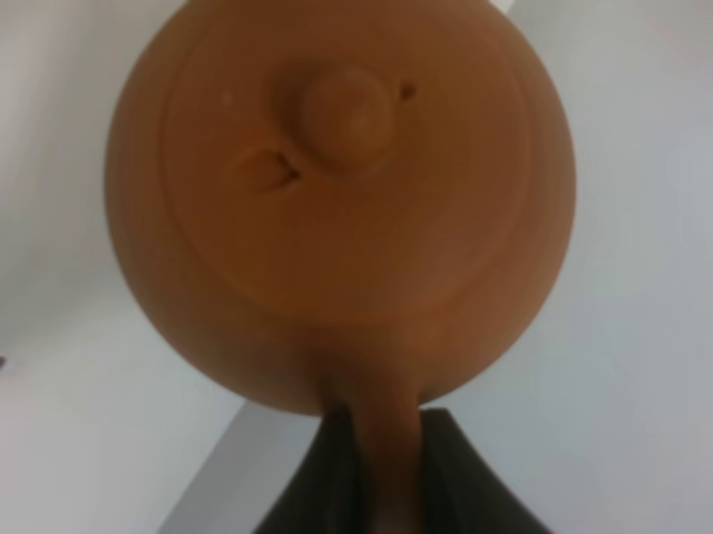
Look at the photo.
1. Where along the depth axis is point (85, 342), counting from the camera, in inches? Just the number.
9.6
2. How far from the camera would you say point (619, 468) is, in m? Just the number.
0.405
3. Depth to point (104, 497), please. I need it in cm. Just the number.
32.6
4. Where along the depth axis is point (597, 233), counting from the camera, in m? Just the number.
0.393
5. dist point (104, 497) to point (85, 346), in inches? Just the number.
4.5
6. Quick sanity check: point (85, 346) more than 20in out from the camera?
nope
